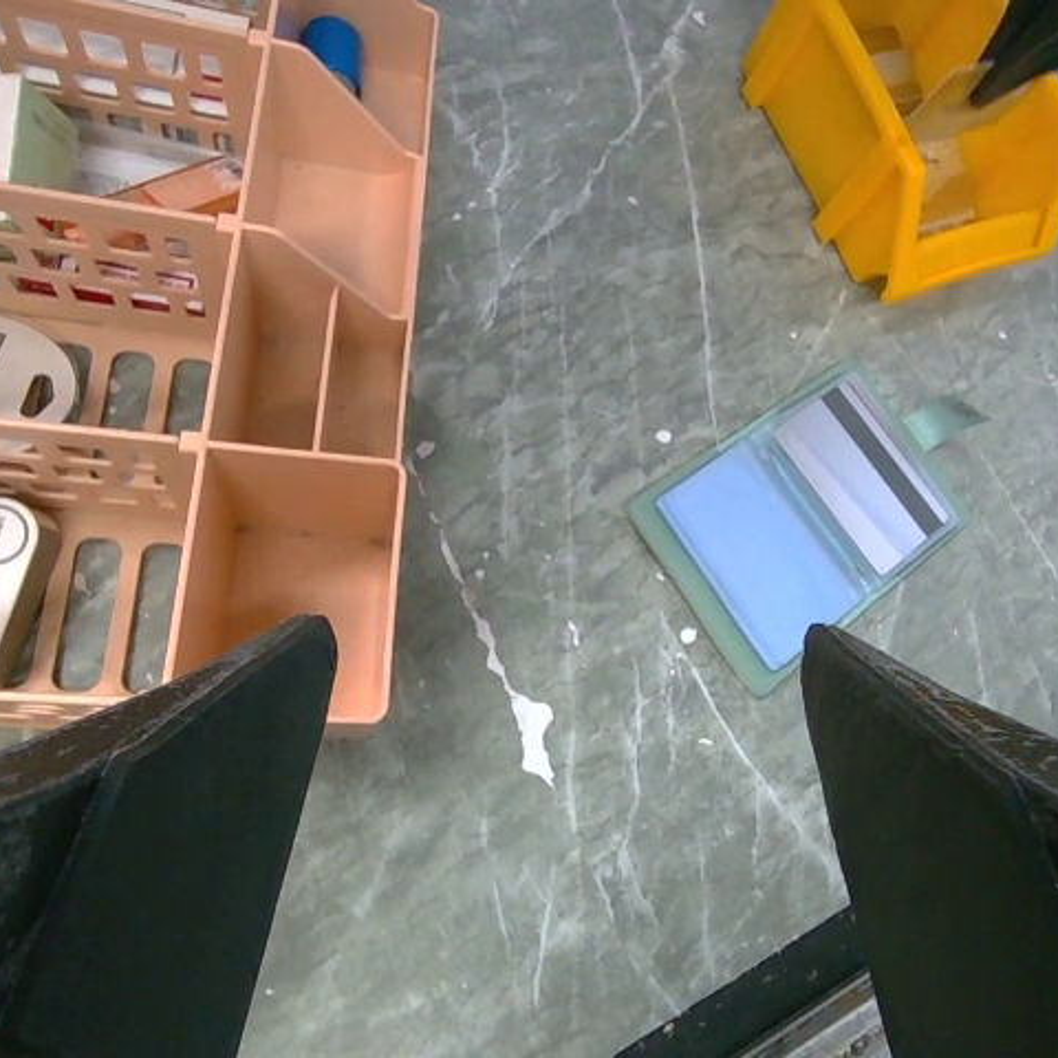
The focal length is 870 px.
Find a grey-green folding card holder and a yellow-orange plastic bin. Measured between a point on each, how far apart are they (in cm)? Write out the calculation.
Grey-green folding card holder: pixel (787, 527), depth: about 40.4 cm
Yellow-orange plastic bin: pixel (812, 76), depth: about 43.7 cm
Difference in the image plane: about 23.2 cm
Depth difference = 43.7 - 40.4 = 3.3 cm
Distance = sqrt(difference in the image plane^2 + depth difference^2) = sqrt(23.2^2 + 3.3^2) = 23.4 cm
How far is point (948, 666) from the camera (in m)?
0.416
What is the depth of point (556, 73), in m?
0.455
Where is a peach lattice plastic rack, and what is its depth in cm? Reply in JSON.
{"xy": [274, 501], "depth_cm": 31.5}
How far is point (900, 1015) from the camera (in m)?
0.113
